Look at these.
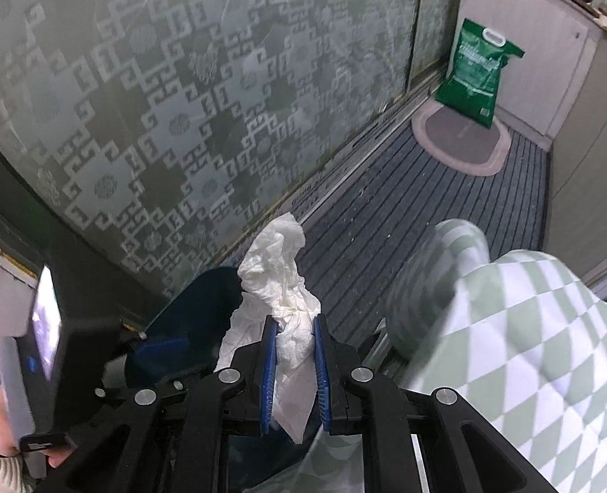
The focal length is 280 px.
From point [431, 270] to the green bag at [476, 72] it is 42 inches.
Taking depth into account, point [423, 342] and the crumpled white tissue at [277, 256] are 4 inches apart.
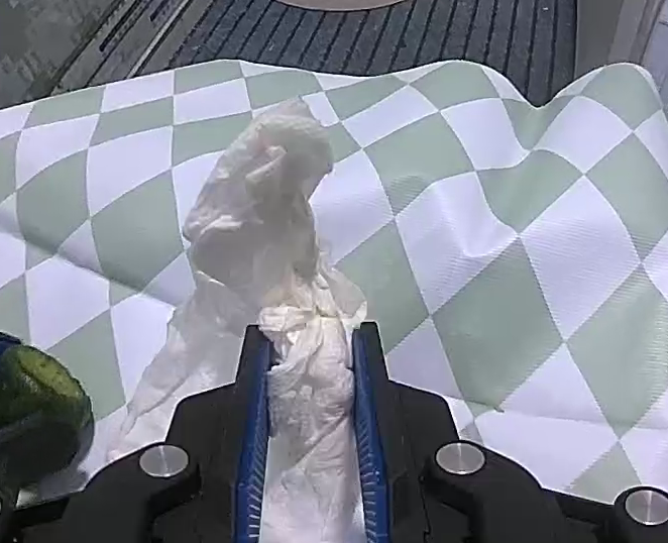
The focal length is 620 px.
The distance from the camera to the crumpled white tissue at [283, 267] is 4 inches.
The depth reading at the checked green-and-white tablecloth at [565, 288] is 6 inches.
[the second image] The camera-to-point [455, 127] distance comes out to 7 inches.
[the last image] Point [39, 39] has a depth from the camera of 25 inches.
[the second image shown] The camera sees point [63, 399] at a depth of 6 inches.
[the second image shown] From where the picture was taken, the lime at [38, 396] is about 6 inches away.
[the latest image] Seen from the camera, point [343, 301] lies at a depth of 5 inches.
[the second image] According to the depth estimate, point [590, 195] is 6 inches from the camera.
